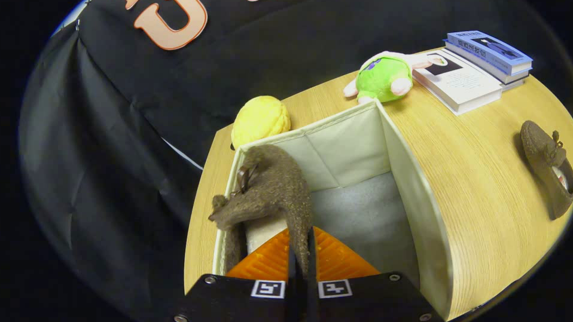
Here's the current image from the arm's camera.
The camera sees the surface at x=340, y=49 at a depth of 0.55 meters.
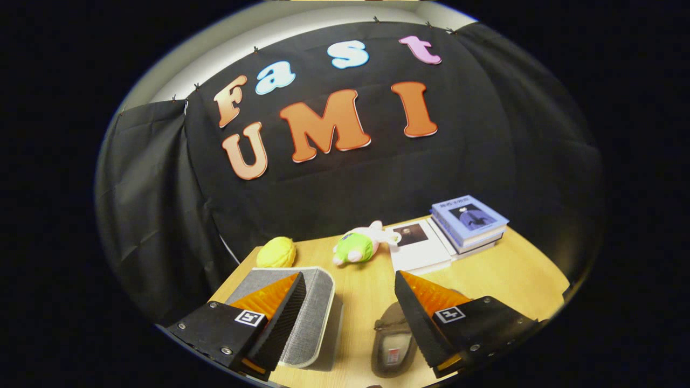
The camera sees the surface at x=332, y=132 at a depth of 0.71 meters.
